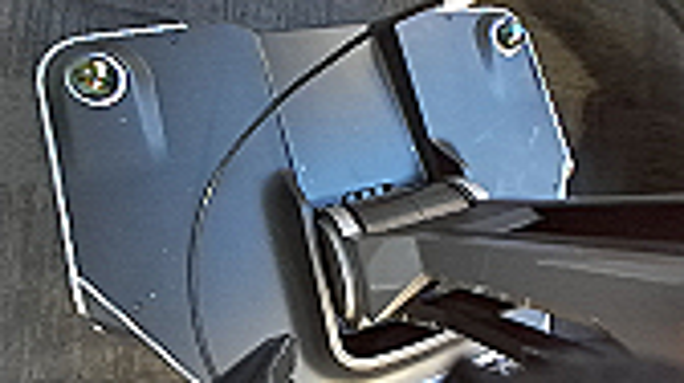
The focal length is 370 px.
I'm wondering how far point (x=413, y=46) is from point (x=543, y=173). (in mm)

264mm

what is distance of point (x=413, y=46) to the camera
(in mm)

486mm

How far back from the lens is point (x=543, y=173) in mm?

533mm

